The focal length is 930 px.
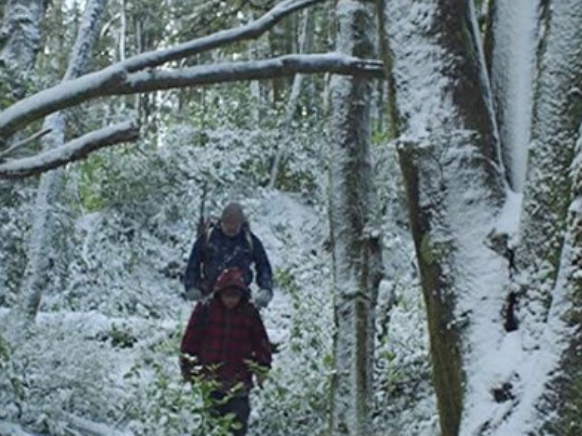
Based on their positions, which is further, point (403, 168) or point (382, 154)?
point (382, 154)

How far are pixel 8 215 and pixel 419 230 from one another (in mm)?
7113

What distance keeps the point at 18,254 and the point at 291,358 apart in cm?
344

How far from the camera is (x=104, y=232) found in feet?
43.3

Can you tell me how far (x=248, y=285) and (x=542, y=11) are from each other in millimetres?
4550

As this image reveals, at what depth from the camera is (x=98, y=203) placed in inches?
564

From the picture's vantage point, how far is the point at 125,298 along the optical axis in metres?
12.1

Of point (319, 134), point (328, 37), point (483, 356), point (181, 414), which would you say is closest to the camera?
point (483, 356)

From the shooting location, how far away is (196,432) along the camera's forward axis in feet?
20.9

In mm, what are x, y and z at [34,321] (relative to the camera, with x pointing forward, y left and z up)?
(8726, 2441, -982)

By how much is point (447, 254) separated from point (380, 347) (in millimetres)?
5361

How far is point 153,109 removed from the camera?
97.2 ft

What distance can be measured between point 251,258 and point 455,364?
455cm

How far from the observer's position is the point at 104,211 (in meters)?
14.0

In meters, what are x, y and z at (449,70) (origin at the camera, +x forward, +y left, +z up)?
(3.58, -0.59, 0.55)

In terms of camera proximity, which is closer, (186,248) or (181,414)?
(181,414)

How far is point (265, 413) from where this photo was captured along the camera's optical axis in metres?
7.99

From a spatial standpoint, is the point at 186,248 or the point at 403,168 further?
the point at 186,248

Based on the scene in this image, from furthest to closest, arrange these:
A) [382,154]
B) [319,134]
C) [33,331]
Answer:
1. [319,134]
2. [382,154]
3. [33,331]

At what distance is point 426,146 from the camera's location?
357 centimetres

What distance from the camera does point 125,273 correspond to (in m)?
12.7

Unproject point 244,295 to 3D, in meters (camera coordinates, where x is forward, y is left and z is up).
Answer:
(7.59, 0.38, -0.64)

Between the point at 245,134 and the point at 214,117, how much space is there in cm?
79
